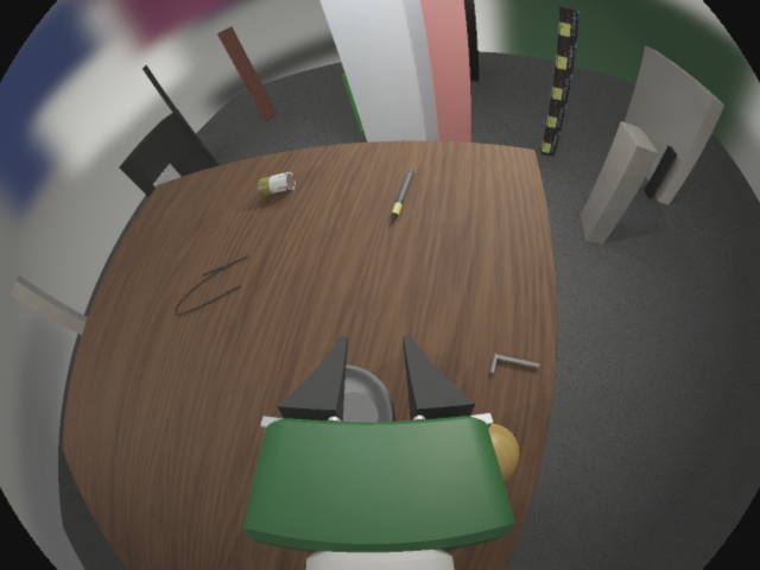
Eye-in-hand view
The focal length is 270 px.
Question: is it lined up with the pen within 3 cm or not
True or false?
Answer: False.

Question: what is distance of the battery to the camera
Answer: Approximately 41.5 cm.

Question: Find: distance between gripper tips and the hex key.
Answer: Approximately 16.0 cm.

